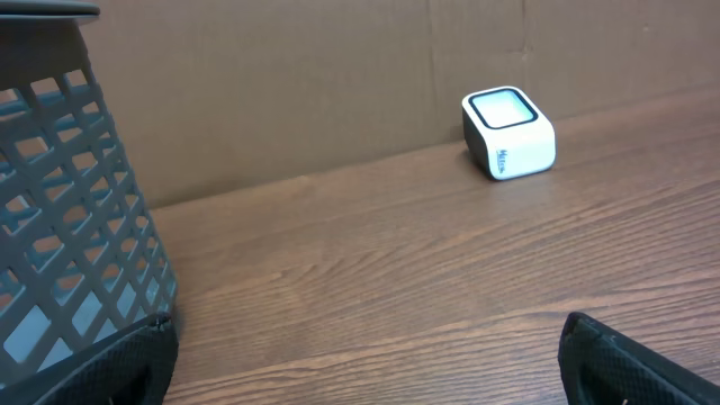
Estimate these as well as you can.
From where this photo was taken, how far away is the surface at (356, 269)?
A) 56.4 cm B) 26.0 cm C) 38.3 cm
C)
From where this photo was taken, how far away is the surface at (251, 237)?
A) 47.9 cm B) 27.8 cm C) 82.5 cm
A)
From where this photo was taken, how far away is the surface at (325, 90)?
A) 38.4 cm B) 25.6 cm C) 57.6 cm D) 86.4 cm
C)
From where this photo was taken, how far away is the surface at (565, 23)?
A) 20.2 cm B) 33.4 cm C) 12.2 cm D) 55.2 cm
D)
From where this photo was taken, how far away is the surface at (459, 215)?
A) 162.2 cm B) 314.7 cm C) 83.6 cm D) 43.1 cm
D)
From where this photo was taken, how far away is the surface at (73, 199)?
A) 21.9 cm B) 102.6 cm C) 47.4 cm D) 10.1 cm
A)
